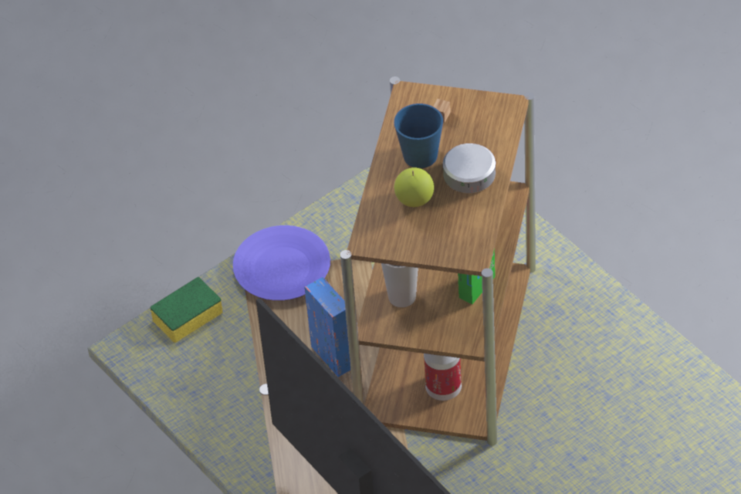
the plate at 280,262 distance to camera = 492 centimeters
the spot at 573,441 to the box at 328,326 straight line = 46 centimeters
measured distance the spot at 262,256 to the can at 468,168 = 66 centimeters
estimated depth of the can at 468,168 = 439 centimeters
camera depth of the sponge at 186,309 = 481 centimeters
distance from camera to the spot at 18,179 = 595 centimeters
the box at 328,326 depth value = 466 centimeters
Distance (the spot at 466,192, the spot at 18,179) = 181 centimeters
